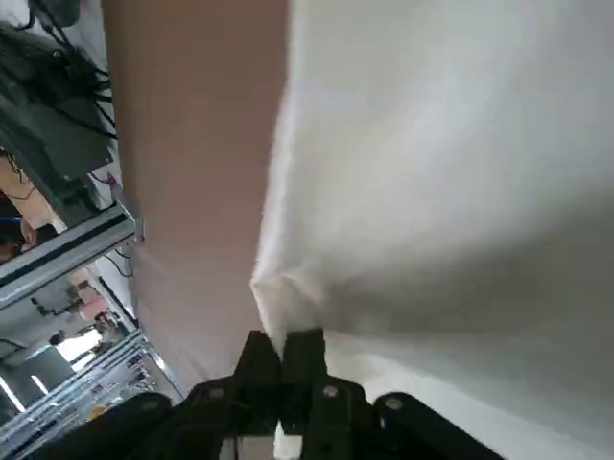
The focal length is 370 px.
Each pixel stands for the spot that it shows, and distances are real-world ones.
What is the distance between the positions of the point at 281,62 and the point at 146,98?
0.511 ft

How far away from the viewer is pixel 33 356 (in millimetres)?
2919

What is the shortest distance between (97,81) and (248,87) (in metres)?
0.21

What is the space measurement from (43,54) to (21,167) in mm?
396

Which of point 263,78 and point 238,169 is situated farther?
point 238,169

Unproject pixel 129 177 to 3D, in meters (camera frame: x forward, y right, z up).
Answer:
(0.406, -0.199, 0.062)

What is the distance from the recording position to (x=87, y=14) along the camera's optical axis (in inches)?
10.33

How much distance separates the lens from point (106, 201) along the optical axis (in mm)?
586

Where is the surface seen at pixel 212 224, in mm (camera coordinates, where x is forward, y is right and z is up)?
(304, -80, 8)

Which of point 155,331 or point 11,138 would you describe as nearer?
point 11,138

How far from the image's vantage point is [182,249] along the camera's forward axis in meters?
0.41

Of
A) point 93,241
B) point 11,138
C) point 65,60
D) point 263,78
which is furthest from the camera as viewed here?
point 11,138

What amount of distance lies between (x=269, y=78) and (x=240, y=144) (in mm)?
54

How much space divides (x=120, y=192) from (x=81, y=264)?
10.0cm

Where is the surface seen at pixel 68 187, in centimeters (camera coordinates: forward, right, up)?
(57.1, -37.5, 7.3)

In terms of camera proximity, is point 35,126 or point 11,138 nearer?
point 35,126

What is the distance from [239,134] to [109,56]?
0.15 meters

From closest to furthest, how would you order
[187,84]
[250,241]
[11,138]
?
1. [187,84]
2. [250,241]
3. [11,138]

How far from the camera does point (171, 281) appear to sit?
20.98 inches

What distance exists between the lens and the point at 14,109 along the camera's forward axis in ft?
1.20

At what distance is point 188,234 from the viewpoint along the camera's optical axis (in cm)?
36.2

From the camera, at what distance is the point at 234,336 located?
1.466 feet

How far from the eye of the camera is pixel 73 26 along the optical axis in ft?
0.95
